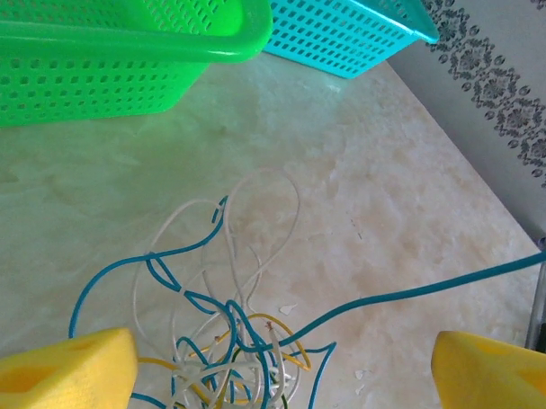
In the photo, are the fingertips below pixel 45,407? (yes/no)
No.
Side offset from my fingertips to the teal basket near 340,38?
Right by 57 mm.
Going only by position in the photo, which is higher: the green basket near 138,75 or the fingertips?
The green basket near 138,75.
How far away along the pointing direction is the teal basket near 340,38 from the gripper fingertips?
340 mm.
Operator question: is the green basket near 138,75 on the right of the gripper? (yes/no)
No.
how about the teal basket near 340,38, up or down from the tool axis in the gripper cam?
Up.
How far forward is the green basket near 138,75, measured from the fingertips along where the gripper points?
145 mm.
